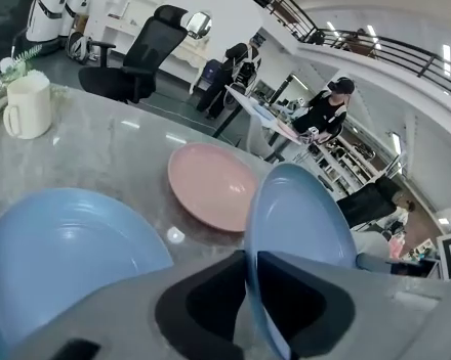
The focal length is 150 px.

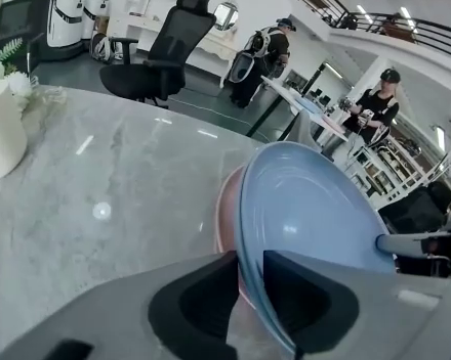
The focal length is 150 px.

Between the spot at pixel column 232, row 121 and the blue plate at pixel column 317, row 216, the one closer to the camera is the blue plate at pixel column 317, row 216.
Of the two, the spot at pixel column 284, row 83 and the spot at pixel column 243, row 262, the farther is the spot at pixel column 284, row 83.
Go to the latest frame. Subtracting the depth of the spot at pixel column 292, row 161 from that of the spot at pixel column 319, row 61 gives 4.1 m.
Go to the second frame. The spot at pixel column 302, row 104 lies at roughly 1.0 m from the camera.
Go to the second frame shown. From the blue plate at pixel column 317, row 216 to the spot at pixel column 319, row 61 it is 6.9 m.
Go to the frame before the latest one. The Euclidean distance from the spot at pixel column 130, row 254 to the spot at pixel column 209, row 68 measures 3.6 m.
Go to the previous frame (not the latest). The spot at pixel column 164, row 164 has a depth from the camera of 0.3 m.
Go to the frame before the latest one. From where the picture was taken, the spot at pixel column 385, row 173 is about 1.6 m away.
